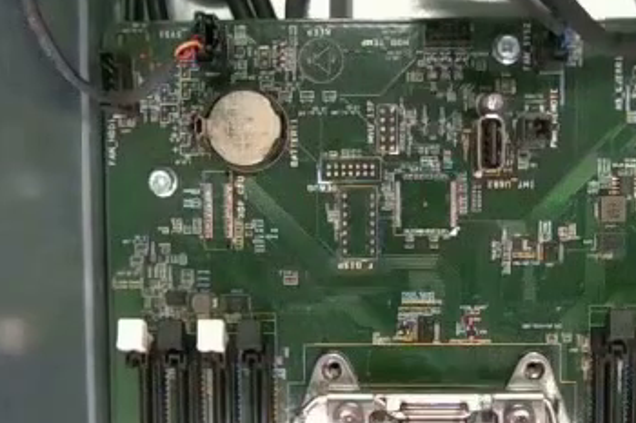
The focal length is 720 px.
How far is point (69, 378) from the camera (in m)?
0.184
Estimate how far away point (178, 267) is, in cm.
20.0
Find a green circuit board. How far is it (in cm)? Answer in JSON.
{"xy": [420, 233], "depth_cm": 19.9}
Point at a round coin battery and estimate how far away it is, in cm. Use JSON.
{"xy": [244, 126], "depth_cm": 19.2}
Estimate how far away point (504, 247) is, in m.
0.199
